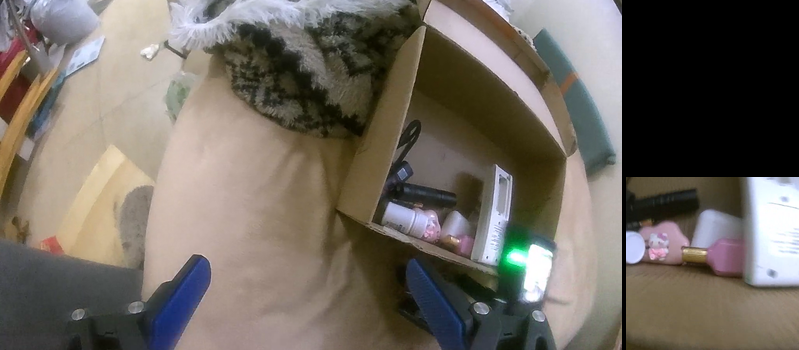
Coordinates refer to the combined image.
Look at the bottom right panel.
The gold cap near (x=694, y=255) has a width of 1.0 cm.
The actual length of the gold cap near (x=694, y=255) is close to 1.6 cm.
